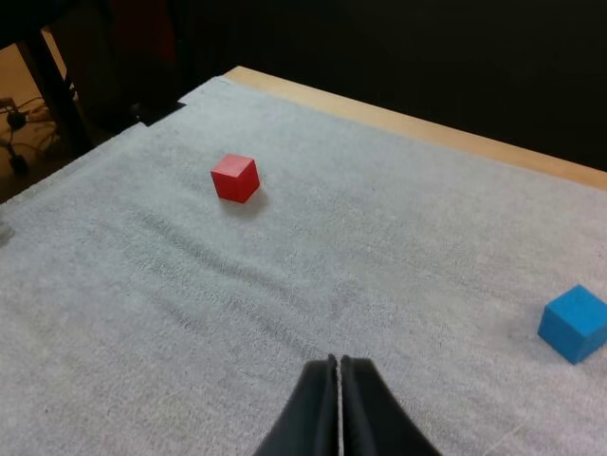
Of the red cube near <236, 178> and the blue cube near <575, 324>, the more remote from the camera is the red cube.
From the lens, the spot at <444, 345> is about 50.4 cm away.
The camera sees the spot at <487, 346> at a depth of 49.9 cm.
